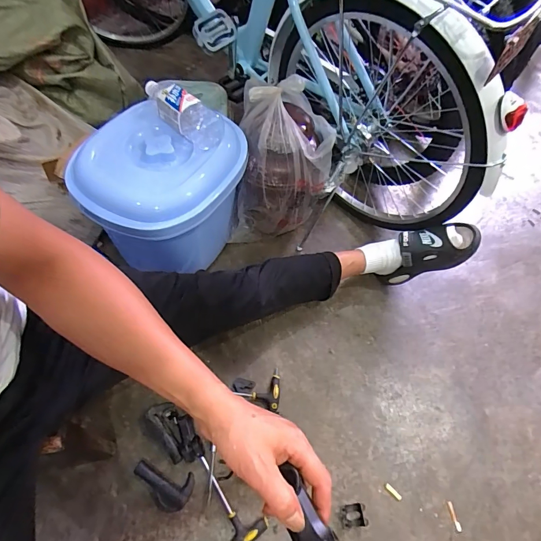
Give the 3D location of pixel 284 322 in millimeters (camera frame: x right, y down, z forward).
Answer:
(36, 134, 927)

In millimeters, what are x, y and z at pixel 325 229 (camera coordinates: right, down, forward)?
(164, -124, 1090)

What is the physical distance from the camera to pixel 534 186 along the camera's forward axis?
49.03 inches

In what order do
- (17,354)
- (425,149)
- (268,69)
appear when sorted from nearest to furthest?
(17,354) → (425,149) → (268,69)

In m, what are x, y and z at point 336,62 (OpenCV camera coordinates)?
(0.164, -0.518, 0.904)

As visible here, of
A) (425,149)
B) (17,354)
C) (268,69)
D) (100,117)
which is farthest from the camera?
(100,117)

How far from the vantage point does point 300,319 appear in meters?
0.936

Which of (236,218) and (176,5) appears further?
(176,5)

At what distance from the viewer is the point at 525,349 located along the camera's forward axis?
3.107 feet

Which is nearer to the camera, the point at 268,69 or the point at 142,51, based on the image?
the point at 268,69

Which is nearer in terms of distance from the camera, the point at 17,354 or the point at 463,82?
the point at 17,354

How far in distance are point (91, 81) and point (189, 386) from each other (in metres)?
1.058

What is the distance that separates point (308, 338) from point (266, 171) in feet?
1.379

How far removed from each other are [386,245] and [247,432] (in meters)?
0.681

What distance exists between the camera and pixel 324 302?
95.5 centimetres

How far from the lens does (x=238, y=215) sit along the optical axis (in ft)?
3.129

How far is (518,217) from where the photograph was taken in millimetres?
1175

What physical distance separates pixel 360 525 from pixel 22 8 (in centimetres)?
144.9

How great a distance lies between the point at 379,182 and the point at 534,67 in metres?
1.257

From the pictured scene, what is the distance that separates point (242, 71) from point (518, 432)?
114.9 cm

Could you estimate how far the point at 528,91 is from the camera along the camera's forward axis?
5.052 ft

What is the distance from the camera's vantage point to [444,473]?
780 millimetres

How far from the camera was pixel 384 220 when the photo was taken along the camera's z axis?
1.031m
